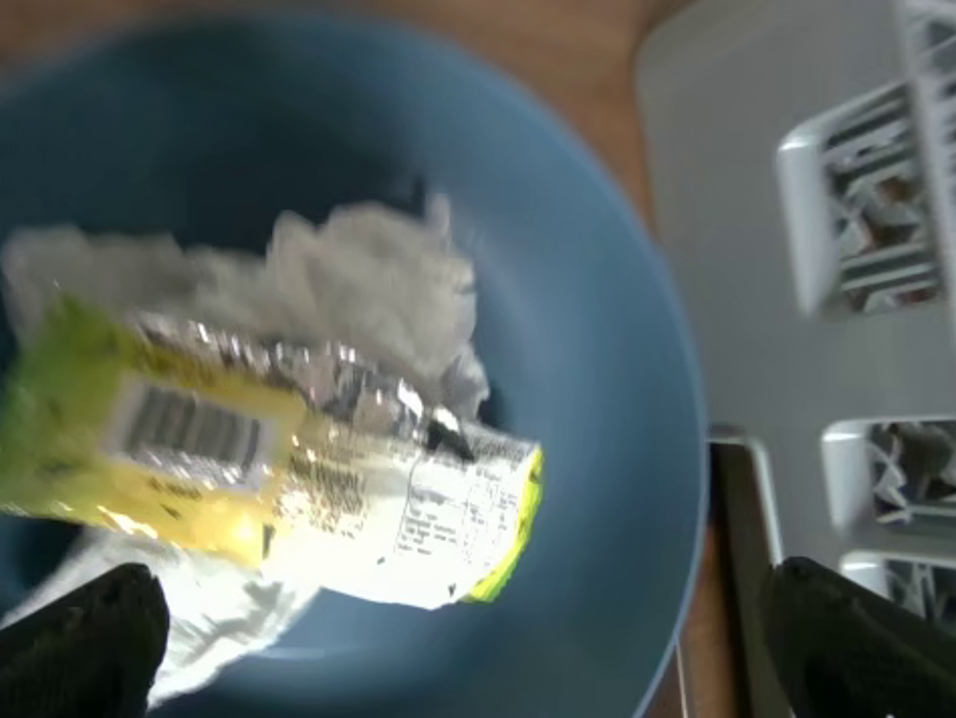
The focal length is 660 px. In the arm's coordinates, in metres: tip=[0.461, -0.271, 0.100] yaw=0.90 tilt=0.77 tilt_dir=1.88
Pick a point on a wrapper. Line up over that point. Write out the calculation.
Wrapper: pixel (275, 474)
Spot straight below the gripper: (325, 548)
Gap right in the image ≈ -0.013 m
Gap up in the image ≈ 0.016 m
Image right, in the arm's axes = (cos(yaw), sin(yaw)) = (cos(0.90), sin(0.90)) = (0.622, 0.783)
Image up, in the arm's axes = (-sin(yaw), cos(yaw)) = (-0.783, 0.622)
Move = gap right * image right + gap up * image up = -0.013 * (0.622, 0.783) + 0.016 * (-0.783, 0.622) = (-0.021, 0.000) m
Target = tip + move = (0.461, -0.271) + (-0.021, 0.000) = (0.440, -0.271) m
Length of the move = sqrt((-0.021)^2 + 0.000^2) = 0.021 m
Lined up before the move (within 0.02 m)? 0.021 >= 0.02, so no
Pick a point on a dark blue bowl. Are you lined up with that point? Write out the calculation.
Dark blue bowl: pixel (626, 464)
Spot straight below the gripper: (325, 548)
Gap right in the image ≈ 0.090 m
Gap up in the image ≈ 0.020 m
Image right, in the arm's axes = (cos(yaw), sin(yaw)) = (cos(0.90), sin(0.90)) = (0.622, 0.783)
Image up, in the arm's axes = (-sin(yaw), cos(yaw)) = (-0.783, 0.622)
Move = gap right * image right + gap up * image up = 0.090 * (0.622, 0.783) + 0.020 * (-0.783, 0.622) = (0.040, 0.083) m
Target = tip + move = (0.461, -0.271) + (0.040, 0.083) = (0.501, -0.188) m
Length of the move = sqrt(0.040^2 + 0.083^2) = 0.092 m
Lined up (within 0.02 m)? 0.092 >= 0.02, so no
